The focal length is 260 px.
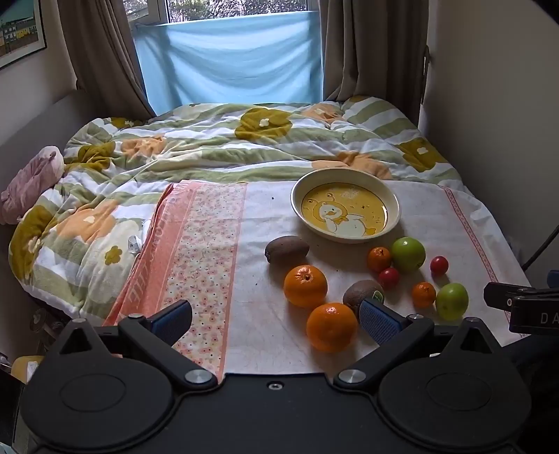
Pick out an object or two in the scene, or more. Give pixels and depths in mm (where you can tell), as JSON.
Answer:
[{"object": "bed", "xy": [210, 139], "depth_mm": 1043}, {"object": "small orange", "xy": [379, 259], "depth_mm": 362}, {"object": "cloth", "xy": [266, 223], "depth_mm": 459}, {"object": "green apple", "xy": [408, 254], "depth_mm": 346}, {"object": "empty plate", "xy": [346, 209], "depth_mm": 468}, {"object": "stickered kiwi", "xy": [363, 295]}]

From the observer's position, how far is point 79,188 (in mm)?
818

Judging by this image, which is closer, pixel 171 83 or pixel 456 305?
pixel 456 305

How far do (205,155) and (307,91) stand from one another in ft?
3.051

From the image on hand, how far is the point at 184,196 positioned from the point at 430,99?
56.64 inches

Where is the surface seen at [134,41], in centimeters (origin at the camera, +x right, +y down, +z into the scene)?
(-90.0, -128.2, 110.2)

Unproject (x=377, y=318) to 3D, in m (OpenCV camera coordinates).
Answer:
(0.051, 0.039, 0.121)

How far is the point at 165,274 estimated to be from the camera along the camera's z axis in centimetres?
39.4

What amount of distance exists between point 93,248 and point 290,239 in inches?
26.29

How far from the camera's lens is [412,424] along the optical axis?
0.040m

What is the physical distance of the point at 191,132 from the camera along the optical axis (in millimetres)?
1094

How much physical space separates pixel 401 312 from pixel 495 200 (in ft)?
2.957

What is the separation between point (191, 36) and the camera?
1151 mm

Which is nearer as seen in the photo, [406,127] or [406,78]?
[406,127]

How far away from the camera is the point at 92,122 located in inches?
41.75

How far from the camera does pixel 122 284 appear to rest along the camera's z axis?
0.637 metres

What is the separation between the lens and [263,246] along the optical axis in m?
0.425

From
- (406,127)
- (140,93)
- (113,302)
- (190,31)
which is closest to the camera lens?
(113,302)
